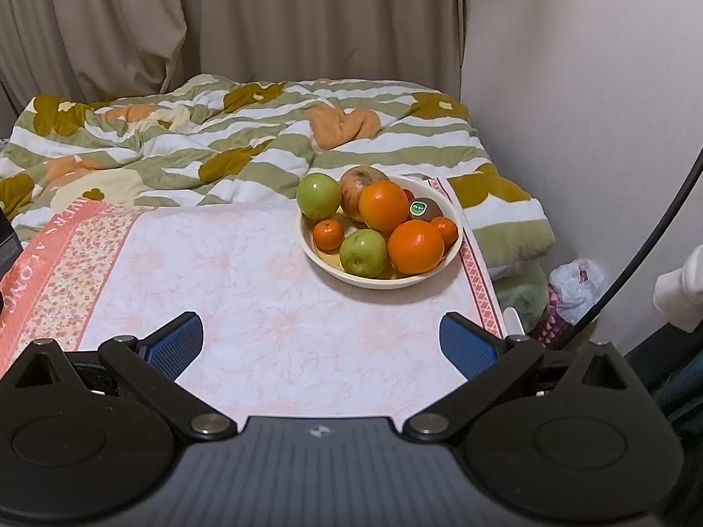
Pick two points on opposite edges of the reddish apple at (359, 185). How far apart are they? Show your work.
Actual size ≈ 6.8 cm
Edge pixels: (344, 213), (370, 167)
Apparent size = √((370 - 344)² + (213 - 167)²) = 53 px
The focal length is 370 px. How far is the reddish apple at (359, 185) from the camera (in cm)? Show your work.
Depth = focal length · actual size / apparent size = 370 · 6.8 / 53 = 47.5 cm
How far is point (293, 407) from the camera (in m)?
0.307
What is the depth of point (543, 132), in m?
0.867
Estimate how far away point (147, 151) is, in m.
1.043
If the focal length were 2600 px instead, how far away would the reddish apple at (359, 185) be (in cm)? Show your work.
Depth = focal length · actual size / apparent size = 2600 · 6.8 / 53 = 333.6 cm
